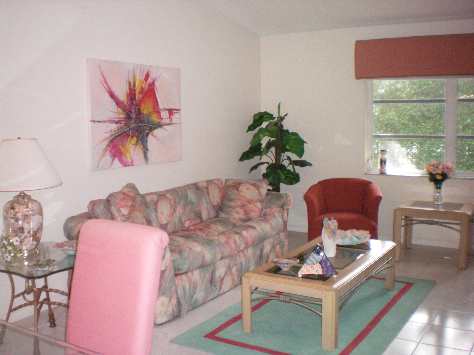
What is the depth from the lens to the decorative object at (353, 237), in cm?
439.3
